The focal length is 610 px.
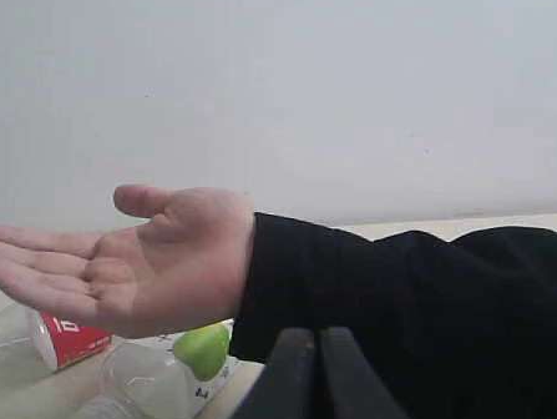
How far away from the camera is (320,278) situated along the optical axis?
295mm

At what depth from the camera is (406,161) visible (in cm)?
71.1

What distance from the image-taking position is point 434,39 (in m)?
0.646

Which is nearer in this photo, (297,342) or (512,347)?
(297,342)

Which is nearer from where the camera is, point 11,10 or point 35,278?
point 35,278

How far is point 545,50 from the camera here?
2.108 feet

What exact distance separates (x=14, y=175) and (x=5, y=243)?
17.49 inches

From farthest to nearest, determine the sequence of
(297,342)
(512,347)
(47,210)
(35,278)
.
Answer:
(47,210) → (35,278) → (512,347) → (297,342)

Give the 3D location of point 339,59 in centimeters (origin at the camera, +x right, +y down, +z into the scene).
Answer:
(6.7, -16.4, 66.5)

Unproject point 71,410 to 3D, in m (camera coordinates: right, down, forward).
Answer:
(-0.153, 0.150, 0.472)

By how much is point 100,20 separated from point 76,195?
212mm

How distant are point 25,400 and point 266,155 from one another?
36.1 centimetres

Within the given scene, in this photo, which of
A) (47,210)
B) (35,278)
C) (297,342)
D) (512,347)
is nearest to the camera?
(297,342)

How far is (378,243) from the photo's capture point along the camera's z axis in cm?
31.9

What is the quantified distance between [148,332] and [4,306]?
39.0cm

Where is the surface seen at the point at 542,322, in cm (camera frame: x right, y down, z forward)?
(11.9, 5.1, 27.2)

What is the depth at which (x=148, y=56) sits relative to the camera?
0.680 m

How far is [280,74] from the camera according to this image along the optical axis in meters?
0.678

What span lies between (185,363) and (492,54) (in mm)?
460

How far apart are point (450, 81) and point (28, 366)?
1.628ft

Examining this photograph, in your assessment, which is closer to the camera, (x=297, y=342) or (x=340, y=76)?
(x=297, y=342)

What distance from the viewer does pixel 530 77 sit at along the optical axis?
657mm

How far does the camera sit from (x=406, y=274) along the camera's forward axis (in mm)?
298
